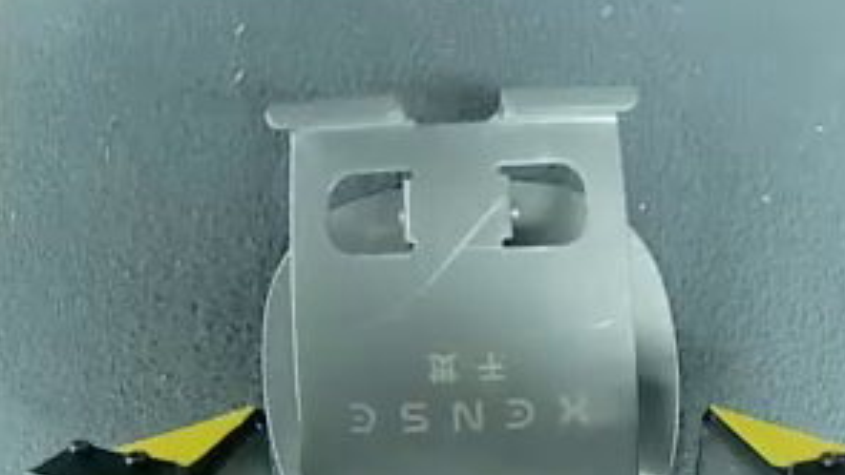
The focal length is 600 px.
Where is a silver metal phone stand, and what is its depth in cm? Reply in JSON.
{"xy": [462, 367], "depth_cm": 10.0}
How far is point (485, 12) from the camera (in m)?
0.129
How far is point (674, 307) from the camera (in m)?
0.122
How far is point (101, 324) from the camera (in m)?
0.120
